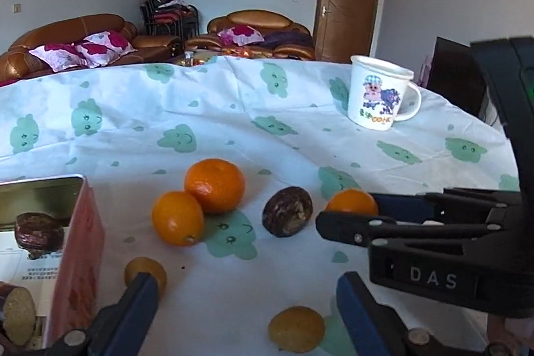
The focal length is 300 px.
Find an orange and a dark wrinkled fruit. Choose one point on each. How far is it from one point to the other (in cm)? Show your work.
Orange: pixel (215, 182), depth ≈ 22.2 cm
Dark wrinkled fruit: pixel (289, 209), depth ≈ 20.2 cm
Difference across the image ≈ 5.5 cm
Depth difference = 22.2 - 20.2 = 2.0 cm
Total distance = √(difference across the image² + depth difference²) = √(5.5² + 2.0²) = 5.9 cm
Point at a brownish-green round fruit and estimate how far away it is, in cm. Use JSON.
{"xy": [298, 327], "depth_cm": 14.1}
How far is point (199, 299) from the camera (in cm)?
17.2
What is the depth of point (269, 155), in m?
0.31
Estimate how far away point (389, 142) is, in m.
0.39
